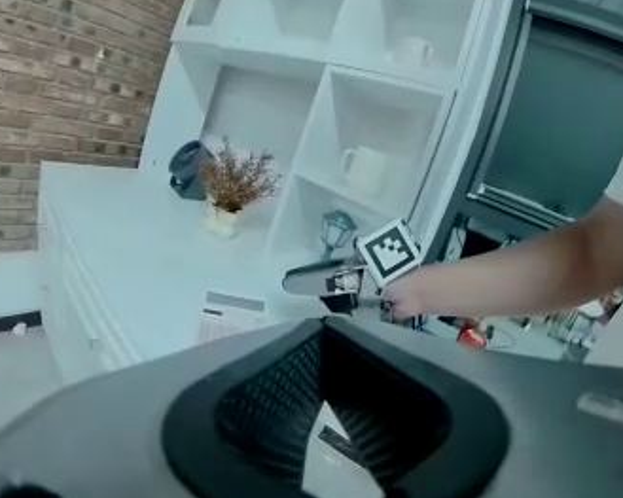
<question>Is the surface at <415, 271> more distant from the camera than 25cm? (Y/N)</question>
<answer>Y</answer>
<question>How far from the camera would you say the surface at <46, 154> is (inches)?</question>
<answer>In this image, the depth of the surface at <46, 154> is roughly 30.3in.</answer>
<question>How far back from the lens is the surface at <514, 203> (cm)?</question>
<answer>The surface at <514, 203> lies at roughly 93.0cm from the camera.</answer>
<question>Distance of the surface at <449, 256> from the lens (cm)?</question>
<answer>From the viewpoint of this photo, the surface at <449, 256> is 115.1cm away.</answer>
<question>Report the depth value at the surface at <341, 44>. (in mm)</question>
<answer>The surface at <341, 44> lies at roughly 526mm from the camera.</answer>
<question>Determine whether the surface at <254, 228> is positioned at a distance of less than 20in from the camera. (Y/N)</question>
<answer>N</answer>
